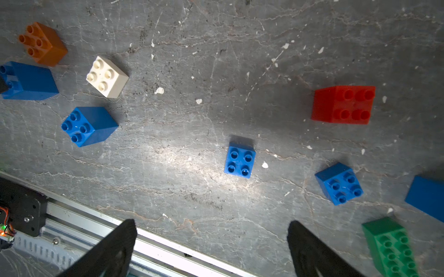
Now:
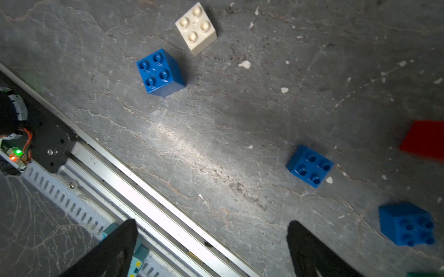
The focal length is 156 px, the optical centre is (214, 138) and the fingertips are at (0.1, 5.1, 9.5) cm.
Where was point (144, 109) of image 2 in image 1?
[92, 156]
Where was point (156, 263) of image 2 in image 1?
out of view
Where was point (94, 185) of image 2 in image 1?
[74, 235]
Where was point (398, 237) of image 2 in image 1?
[332, 197]
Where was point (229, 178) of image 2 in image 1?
[182, 191]
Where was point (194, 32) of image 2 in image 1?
[103, 82]
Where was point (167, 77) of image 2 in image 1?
[88, 129]
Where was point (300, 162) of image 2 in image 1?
[228, 160]
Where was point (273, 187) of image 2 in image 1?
[221, 187]
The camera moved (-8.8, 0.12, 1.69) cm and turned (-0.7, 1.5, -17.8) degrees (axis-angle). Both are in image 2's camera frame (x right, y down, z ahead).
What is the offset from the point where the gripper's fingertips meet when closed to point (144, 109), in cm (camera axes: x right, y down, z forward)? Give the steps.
In image 1: (92, 156)
Lens distortion: small
Without the rotation = (92, 156) rotated by (0.7, -1.5, 17.8) degrees = (86, 115)
Shift in x = 86 - 144 = -58 px
Pixels from centre = 86 - 214 = -128 px
Depth = (focal length * move right - pixels from centre * move ahead) / shift = (156 * (-8.8) - (-128) * 1.69) / (-58) = (-1372.8 - (-216.32)) / (-58) = -1156.48 / (-58) = 19.9 cm
Right of the camera: about -8.9 cm
Down from the camera: about -3.5 cm
From the fingertips = (right, down, depth) - fingertips = (-8.9, -3.5, 19.9) - (0.1, 5.1, 9.5) = (-9.0, -8.6, 10.4) cm
Would closing now pinch that exact spot? no
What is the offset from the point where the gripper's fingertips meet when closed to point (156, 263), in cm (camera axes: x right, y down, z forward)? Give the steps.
In image 1: out of view, so can't triangulate
Depth: about 23.3 cm
Right of the camera: about -8.6 cm
Down from the camera: about 17.4 cm
From the fingertips = (right, down, depth) - fingertips = (-8.6, 17.4, 23.3) - (0.1, 5.1, 9.5) = (-8.7, 12.3, 13.8) cm
Would closing now pinch that exact spot? no
